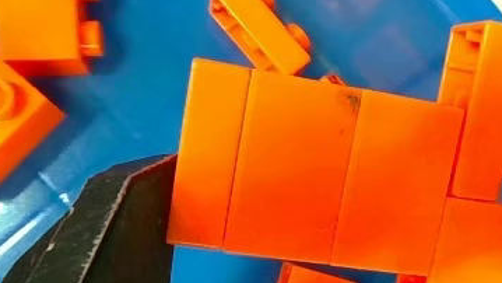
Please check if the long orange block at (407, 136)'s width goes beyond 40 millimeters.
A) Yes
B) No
B) No
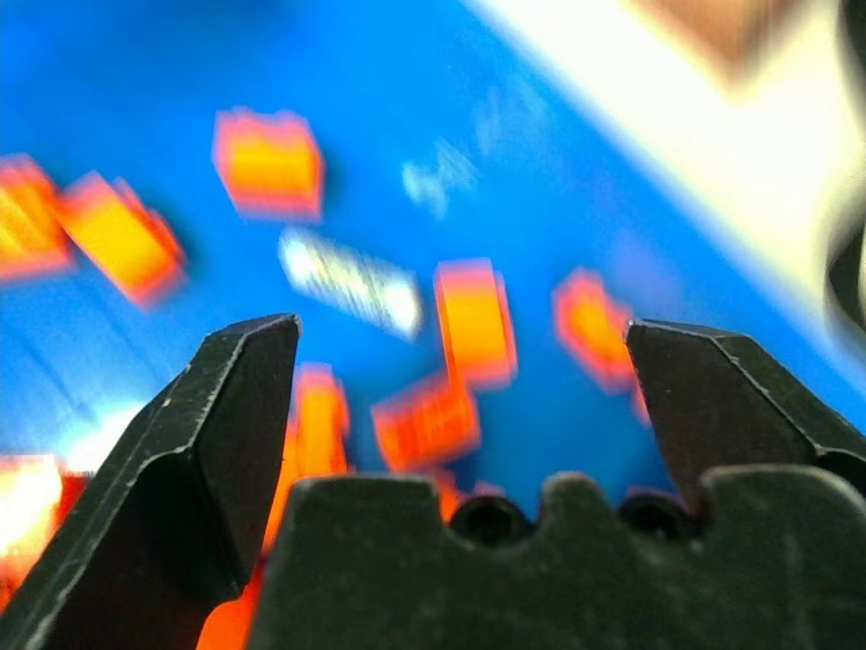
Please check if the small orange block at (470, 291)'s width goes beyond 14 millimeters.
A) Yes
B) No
A) Yes
